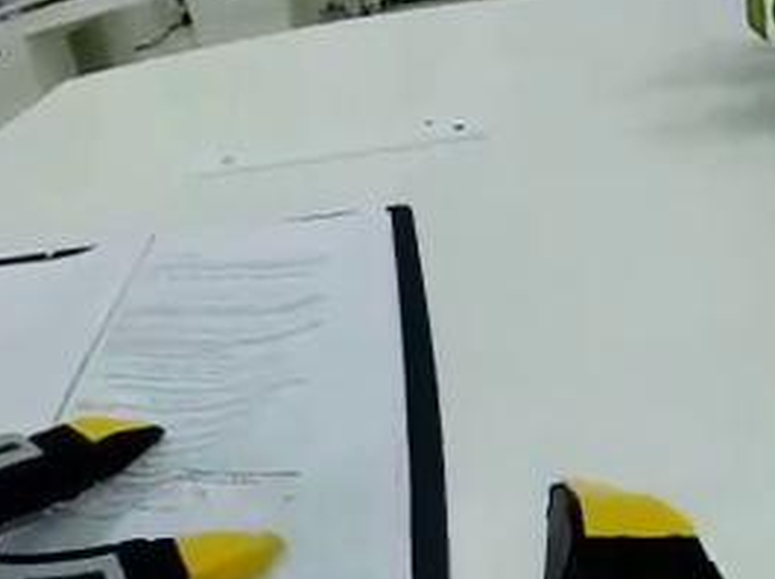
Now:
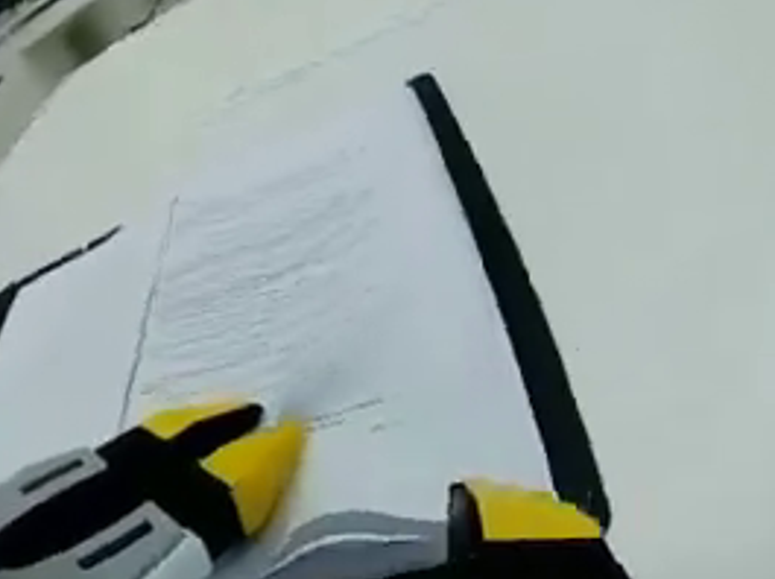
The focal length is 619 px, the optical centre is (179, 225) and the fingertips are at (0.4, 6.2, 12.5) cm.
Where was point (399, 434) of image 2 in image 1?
[305, 510]
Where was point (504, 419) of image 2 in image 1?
[389, 528]
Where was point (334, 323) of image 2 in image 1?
[268, 401]
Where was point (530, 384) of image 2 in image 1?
[415, 509]
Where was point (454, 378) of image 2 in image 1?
[359, 481]
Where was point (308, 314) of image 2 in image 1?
[245, 386]
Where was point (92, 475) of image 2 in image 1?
[27, 458]
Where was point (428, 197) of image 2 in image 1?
[376, 319]
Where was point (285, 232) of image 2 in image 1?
[240, 308]
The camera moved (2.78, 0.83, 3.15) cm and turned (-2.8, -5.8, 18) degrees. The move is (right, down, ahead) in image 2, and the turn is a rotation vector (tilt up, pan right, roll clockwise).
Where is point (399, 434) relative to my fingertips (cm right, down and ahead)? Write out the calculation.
Same point in image 1: (305, 510)
Lens distortion: too large to triangulate
Depth by eye ≈ 19.6 cm
Right of the camera ≈ 7.6 cm
Down from the camera ≈ 7.2 cm
From the fingertips = (right, down, depth) − fingertips = (7.6, 7.2, 19.6) − (0.4, 6.2, 12.5) = (7.2, 1.0, 7.1) cm
Between the fingers? no
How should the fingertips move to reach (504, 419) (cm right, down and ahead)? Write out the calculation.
Same point in image 1: (389, 528)
Lens distortion: too large to triangulate
Depth by eye ≈ 17.3 cm
Right of the camera ≈ 10.5 cm
Down from the camera ≈ 6.3 cm
From the fingertips = (right, down, depth) − fingertips = (10.5, 6.3, 17.3) − (0.4, 6.2, 12.5) = (10.1, 0.1, 4.8) cm
Between the fingers? no
